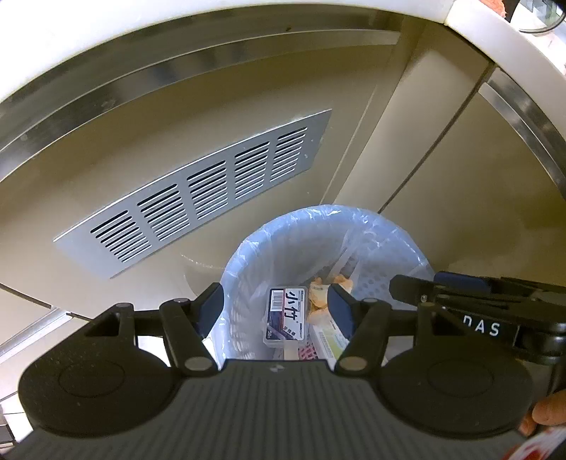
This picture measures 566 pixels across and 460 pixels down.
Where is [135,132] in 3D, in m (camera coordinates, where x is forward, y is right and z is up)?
(0.108, -0.067, 0.044)

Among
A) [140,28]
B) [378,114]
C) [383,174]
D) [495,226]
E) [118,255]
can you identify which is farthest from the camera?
[383,174]

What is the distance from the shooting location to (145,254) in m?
0.201

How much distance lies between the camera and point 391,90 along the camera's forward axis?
0.235 metres

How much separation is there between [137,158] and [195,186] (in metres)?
0.057

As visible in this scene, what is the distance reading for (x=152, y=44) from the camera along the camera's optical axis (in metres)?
0.069

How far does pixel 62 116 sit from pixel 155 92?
4.3 cm

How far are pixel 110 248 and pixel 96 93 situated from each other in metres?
0.122

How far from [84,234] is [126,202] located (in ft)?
0.118

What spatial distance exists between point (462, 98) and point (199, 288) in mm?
384

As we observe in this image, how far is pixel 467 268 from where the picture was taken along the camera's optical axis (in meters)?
0.264

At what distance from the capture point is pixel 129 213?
15.1cm

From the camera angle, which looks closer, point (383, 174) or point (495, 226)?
point (495, 226)

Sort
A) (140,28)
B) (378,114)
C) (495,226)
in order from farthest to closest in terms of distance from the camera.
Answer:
(378,114), (495,226), (140,28)

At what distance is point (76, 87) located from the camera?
0.062 metres

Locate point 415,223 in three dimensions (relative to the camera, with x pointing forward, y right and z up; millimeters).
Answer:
(312, 184, 4)

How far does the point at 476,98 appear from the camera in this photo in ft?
0.548

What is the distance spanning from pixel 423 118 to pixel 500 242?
0.160 metres

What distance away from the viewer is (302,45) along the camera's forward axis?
12.3cm

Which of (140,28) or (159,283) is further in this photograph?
(159,283)

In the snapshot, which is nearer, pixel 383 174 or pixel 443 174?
pixel 443 174

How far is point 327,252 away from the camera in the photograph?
1.071 feet

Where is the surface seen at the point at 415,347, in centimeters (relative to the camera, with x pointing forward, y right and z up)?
(6.2, 4.0, -3.5)
